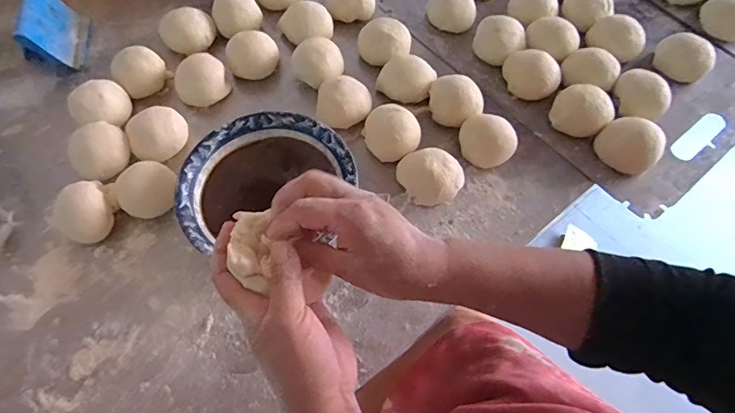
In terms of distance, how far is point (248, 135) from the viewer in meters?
0.487

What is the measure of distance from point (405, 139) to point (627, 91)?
0.869 ft

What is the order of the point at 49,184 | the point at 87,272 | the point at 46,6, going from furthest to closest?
the point at 46,6, the point at 49,184, the point at 87,272

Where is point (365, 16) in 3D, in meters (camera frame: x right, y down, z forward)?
(-0.003, -0.256, 0.615)

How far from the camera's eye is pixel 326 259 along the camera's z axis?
32.2 cm

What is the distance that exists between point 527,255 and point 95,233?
41.6cm

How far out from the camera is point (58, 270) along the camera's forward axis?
0.452m

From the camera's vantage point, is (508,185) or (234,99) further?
(234,99)

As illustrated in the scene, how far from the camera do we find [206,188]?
46.8cm

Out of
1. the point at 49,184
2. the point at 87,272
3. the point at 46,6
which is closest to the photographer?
the point at 87,272

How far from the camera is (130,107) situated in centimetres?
54.1

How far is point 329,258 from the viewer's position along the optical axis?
1.052ft

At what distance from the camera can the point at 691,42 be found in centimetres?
58.9

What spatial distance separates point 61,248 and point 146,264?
0.093 m

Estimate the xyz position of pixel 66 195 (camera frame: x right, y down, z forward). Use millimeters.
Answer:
(-306, -11, 454)

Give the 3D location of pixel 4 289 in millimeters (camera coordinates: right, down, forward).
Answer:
(-362, 83, 443)

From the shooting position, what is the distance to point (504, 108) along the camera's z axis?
56.2 cm

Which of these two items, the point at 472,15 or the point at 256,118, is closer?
the point at 256,118

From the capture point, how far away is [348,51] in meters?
0.618

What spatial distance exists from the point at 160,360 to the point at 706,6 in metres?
0.811

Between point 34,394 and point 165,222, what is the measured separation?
192 millimetres

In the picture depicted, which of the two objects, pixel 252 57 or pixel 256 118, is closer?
pixel 256 118

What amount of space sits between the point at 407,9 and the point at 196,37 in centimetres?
28.9
